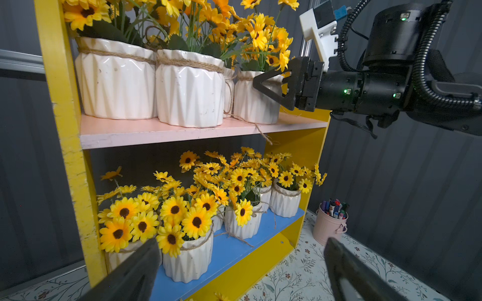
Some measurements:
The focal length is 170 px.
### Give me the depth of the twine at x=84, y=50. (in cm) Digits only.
18.2

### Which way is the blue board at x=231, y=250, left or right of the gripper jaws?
left

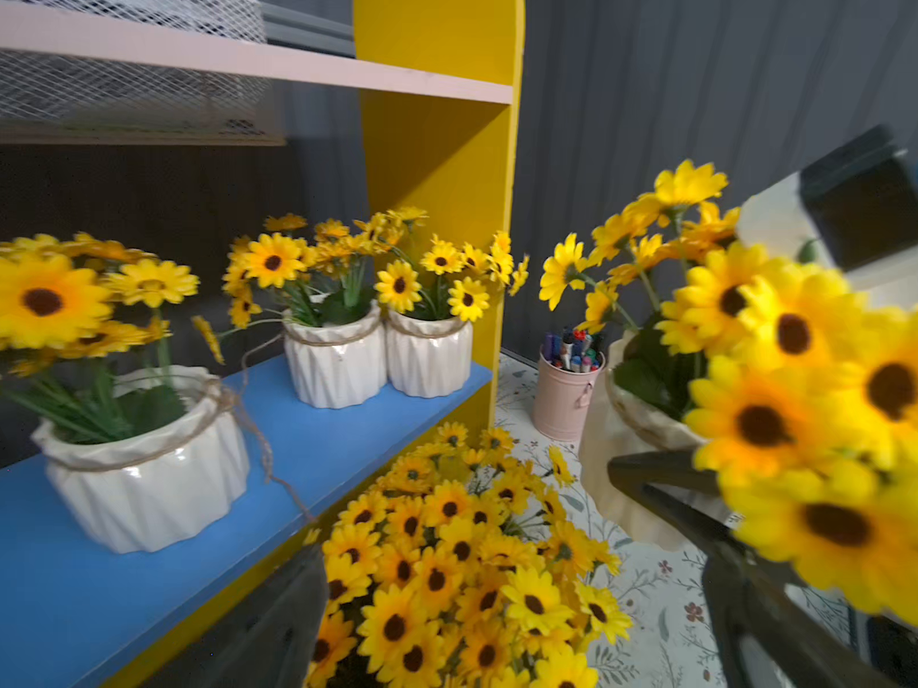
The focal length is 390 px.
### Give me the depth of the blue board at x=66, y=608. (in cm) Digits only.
21.6

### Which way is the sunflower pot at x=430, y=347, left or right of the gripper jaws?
left

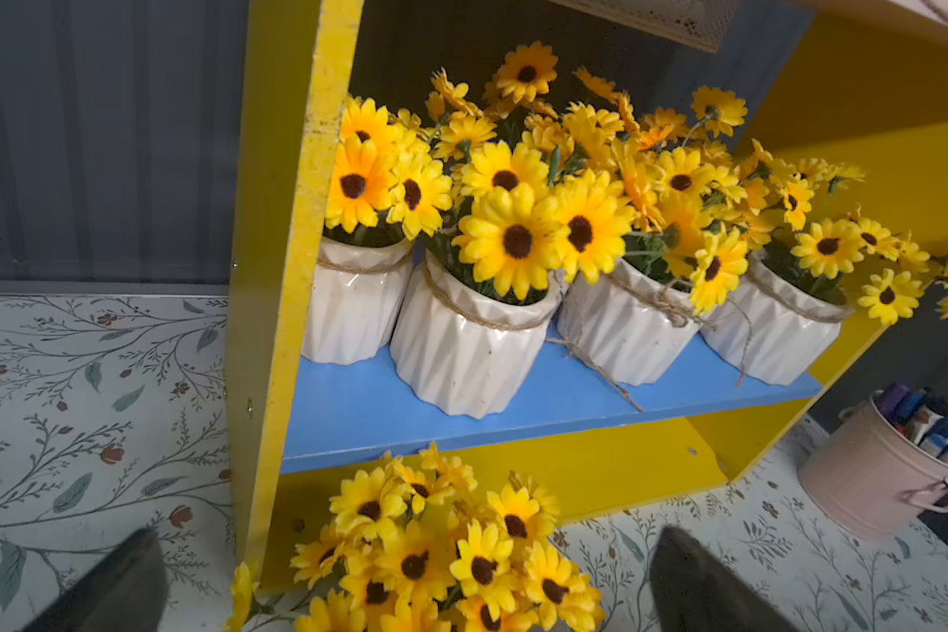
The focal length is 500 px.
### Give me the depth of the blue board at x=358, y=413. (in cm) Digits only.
28.9

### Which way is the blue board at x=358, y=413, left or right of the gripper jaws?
left

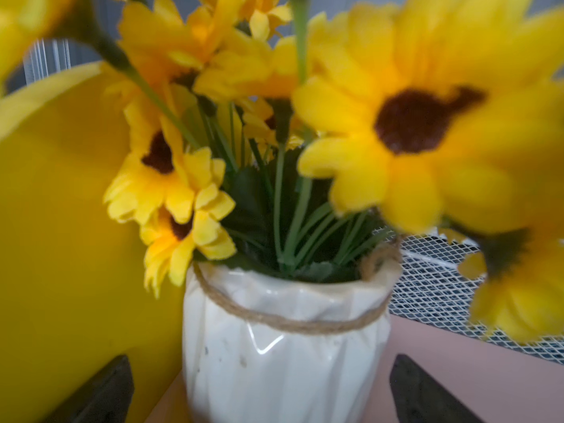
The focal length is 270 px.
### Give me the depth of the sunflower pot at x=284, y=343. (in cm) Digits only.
8.0

